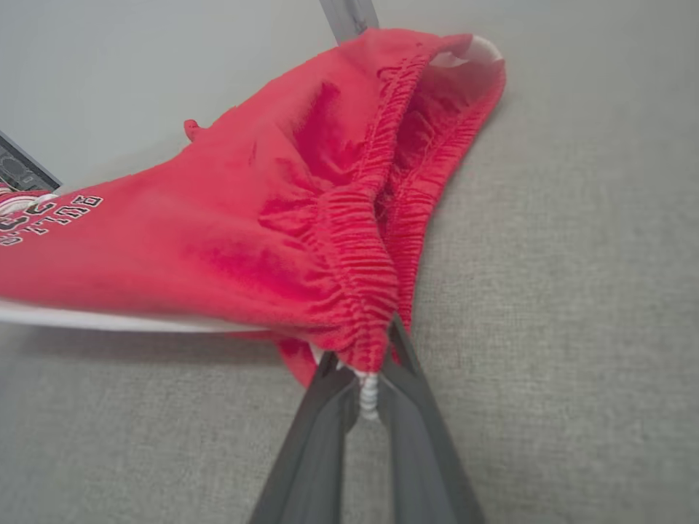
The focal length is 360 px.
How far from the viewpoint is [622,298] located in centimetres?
11.1

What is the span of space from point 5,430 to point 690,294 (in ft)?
1.149

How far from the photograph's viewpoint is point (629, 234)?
0.411 ft

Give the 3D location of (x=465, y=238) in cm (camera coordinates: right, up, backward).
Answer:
(5.0, 1.0, -15.6)

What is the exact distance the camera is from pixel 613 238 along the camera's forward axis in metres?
0.127

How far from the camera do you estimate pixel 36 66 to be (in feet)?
2.556

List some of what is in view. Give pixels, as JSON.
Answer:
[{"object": "gathered waistband", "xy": [364, 291]}]

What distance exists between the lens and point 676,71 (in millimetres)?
178

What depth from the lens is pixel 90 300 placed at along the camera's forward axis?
0.139 meters

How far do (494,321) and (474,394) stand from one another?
0.028 m

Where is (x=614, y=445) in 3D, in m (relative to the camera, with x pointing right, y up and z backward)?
(0.071, -0.049, -0.088)

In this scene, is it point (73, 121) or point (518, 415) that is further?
point (73, 121)

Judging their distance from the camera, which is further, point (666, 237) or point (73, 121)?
point (73, 121)

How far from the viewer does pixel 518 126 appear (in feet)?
0.641

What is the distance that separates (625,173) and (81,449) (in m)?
0.281

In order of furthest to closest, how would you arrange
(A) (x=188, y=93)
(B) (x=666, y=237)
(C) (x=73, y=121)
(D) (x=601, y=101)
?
(C) (x=73, y=121) → (A) (x=188, y=93) → (D) (x=601, y=101) → (B) (x=666, y=237)

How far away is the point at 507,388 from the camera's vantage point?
108 millimetres

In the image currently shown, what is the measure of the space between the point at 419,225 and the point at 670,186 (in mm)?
97
